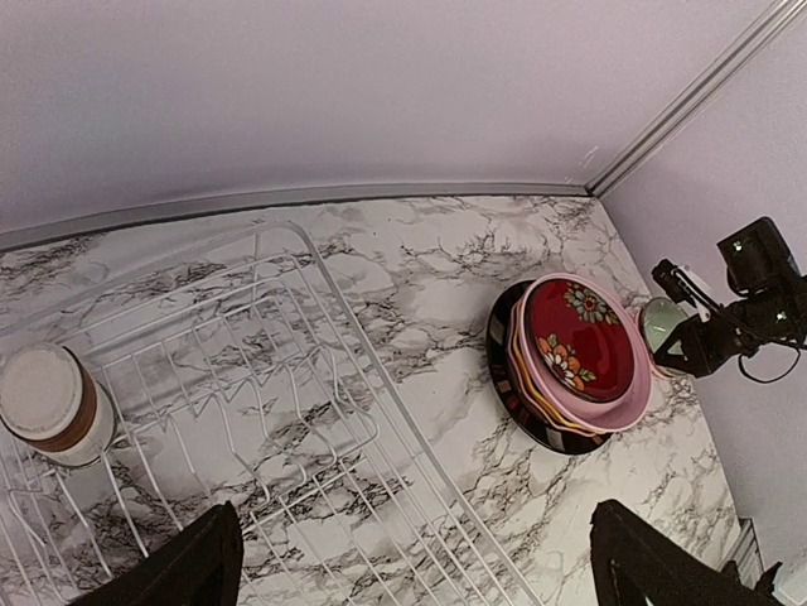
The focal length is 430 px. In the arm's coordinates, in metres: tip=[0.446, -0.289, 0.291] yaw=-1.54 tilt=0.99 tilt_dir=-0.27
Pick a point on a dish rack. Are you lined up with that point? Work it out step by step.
Dish rack: at (256, 398)
Spot straight below the gripper: (282, 526)
Error right in the image: about -0.032 m
Error up in the image: about 0.110 m
Image right, in the arm's axes = (cos(yaw), sin(yaw)) = (cos(-1.54), sin(-1.54)) = (0.031, -1.000)
Image up, in the arm's axes = (-sin(yaw), cos(yaw)) = (1.000, 0.031)
Move = error right * image right + error up * image up = -0.032 * (0.031, -1.000) + 0.110 * (1.000, 0.031) = (0.109, 0.035) m
New position = tip + move = (0.446, -0.289) + (0.109, 0.035) = (0.555, -0.254) m
Length of the move = sqrt(0.109^2 + 0.035^2) = 0.114 m
Lined up (within 0.02 m)? 0.114 >= 0.02, so no
